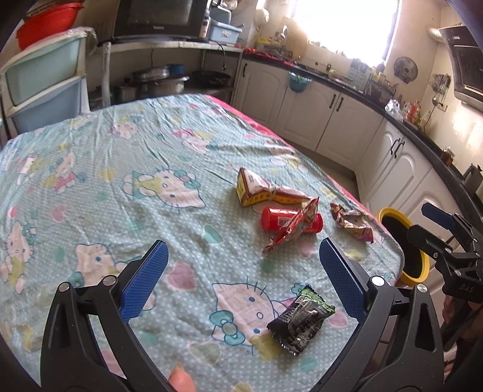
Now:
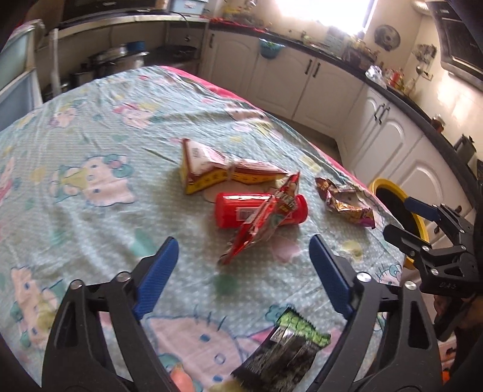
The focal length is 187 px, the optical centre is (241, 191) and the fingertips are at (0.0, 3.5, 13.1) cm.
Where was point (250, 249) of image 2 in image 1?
[283, 245]
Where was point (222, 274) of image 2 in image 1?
[265, 259]
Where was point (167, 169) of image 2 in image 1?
[227, 187]
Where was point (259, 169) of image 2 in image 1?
[291, 193]
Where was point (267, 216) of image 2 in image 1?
[297, 223]
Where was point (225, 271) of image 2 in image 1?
[267, 257]
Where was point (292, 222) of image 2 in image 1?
[312, 231]
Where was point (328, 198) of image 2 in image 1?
[338, 218]
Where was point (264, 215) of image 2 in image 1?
[296, 222]
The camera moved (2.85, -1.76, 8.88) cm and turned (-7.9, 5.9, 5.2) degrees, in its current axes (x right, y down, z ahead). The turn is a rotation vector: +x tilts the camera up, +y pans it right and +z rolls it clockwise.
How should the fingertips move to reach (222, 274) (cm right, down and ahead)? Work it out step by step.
In image 1: (265, 259)
Lens distortion: small
Without the rotation = (265, 259) rotated by (7.9, -5.9, -5.2) degrees = (250, 229)
Disparity in y = 229 - 274 = -45 px
Pixels from centre = 229 - 191 = 38 px
Depth = (focal length * move down - pixels from centre * move ahead) / disparity = (187 * (-1.76) - 38 * 8.88) / (-45) = (-329.12 - 337.44) / (-45) = -666.56 / (-45) = 14.8 cm
Right of the camera ~ -1.6 cm
Down from the camera ~ 7.1 cm
From the fingertips = (right, down, depth) - fingertips = (-1.6, 7.1, 14.8) - (0.0, 3.5, 13.1) = (-1.6, 3.6, 1.7) cm
If I closed now, would that point be between the fingertips? no
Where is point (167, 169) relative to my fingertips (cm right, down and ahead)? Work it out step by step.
In image 1: (227, 187)
Lens distortion: too large to triangulate
Estimated depth ~ 20.0 cm
Right of the camera ~ -8.4 cm
Down from the camera ~ -2.6 cm
From the fingertips = (right, down, depth) - fingertips = (-8.4, -2.6, 20.0) - (0.0, 3.5, 13.1) = (-8.4, -6.1, 6.9) cm
If I closed now, would that point be between the fingertips? no
